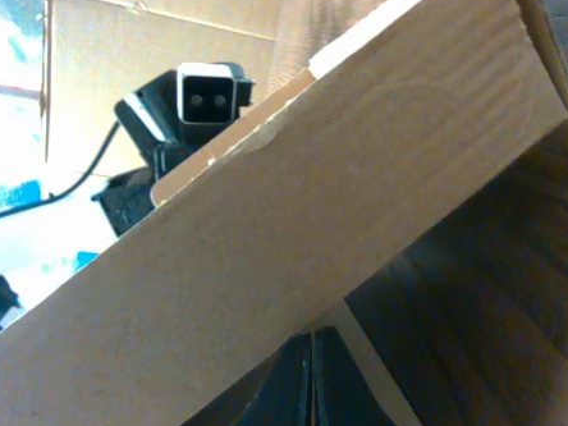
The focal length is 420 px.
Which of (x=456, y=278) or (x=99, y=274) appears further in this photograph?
(x=456, y=278)

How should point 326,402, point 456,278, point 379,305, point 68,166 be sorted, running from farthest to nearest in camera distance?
point 68,166 > point 379,305 > point 456,278 > point 326,402

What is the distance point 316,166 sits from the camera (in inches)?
3.03

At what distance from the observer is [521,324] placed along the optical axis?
10.0cm

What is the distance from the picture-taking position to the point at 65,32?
2.990 feet

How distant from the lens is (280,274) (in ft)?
0.277

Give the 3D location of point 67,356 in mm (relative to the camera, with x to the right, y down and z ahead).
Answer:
(-43, 28, 85)

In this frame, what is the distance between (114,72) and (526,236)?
3.296ft

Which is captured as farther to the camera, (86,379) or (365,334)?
(365,334)

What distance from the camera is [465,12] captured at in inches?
2.71

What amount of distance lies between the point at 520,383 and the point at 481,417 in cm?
1.9

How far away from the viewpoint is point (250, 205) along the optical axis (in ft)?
0.256

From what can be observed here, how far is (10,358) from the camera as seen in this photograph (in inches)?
3.30

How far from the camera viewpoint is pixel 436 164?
0.080 metres

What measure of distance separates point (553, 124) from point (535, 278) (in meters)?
0.039

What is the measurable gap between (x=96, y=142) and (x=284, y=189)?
102.9 centimetres

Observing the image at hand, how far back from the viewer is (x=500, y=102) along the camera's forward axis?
0.076 m

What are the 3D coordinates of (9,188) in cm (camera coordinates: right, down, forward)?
(-65.7, -5.9, 103.3)

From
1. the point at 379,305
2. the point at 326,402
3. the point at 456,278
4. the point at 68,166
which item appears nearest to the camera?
the point at 326,402

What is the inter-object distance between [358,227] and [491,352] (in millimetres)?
60

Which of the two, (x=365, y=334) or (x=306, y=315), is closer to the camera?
(x=306, y=315)

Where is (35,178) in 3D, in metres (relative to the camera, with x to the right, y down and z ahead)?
(-0.594, -0.083, 1.028)
